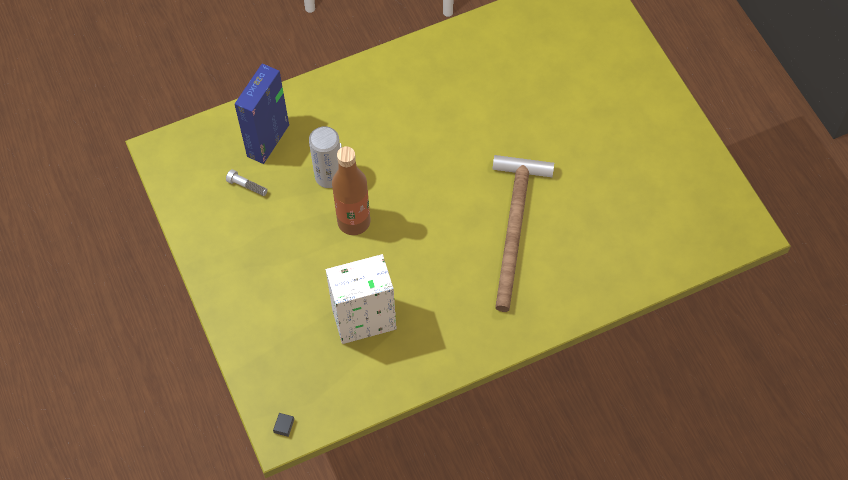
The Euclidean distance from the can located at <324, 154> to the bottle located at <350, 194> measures 11 cm.
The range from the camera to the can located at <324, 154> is 244 cm.
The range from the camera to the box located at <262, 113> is 247 cm.
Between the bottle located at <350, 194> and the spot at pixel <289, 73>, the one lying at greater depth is the spot at pixel <289, 73>.
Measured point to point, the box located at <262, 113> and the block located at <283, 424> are 55 cm apart.
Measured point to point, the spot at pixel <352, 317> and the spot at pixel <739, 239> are 71 cm apart.
